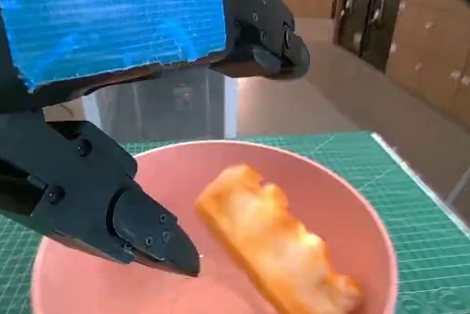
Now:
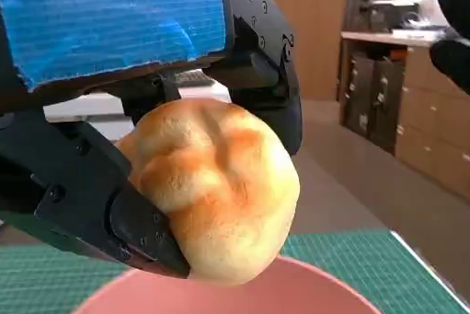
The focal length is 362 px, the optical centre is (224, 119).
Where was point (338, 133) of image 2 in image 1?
[331, 53]
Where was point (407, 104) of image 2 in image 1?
[403, 21]
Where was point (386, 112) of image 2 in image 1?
[381, 30]
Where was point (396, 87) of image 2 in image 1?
[394, 4]
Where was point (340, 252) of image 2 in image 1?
[324, 150]
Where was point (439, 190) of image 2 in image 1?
[425, 107]
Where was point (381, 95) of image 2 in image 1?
[377, 12]
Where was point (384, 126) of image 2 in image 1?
[377, 44]
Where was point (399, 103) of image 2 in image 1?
[395, 20]
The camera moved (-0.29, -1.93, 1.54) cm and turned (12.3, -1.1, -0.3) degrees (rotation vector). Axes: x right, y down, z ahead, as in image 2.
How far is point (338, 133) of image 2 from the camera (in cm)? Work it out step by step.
In image 1: (331, 53)
Lens distortion: small
Without the rotation = (331, 53) rotated by (-12.3, 1.1, 0.3) degrees = (337, 132)
Shift in x = 337 - 338 = -1 px, too small to triangulate
Depth by eye ≈ 309.0 cm
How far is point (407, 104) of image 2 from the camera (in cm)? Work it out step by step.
In image 1: (403, 21)
Lens distortion: small
Without the rotation = (403, 21) rotated by (-12.3, 1.1, 0.3) degrees = (406, 101)
Shift in y = 101 - 104 = -3 px, too small to triangulate
Depth by eye ≈ 236.6 cm
